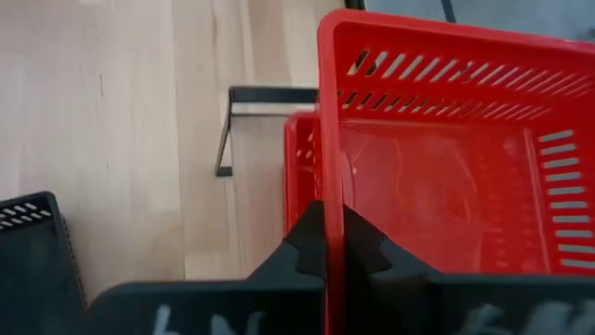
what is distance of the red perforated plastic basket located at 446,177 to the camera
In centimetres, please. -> 18.2 cm
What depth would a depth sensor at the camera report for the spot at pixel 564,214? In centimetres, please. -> 18.0 cm
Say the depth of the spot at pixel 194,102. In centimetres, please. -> 33.0 cm
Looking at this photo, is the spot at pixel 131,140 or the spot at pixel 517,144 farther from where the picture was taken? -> the spot at pixel 131,140
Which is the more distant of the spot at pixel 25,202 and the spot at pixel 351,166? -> the spot at pixel 25,202
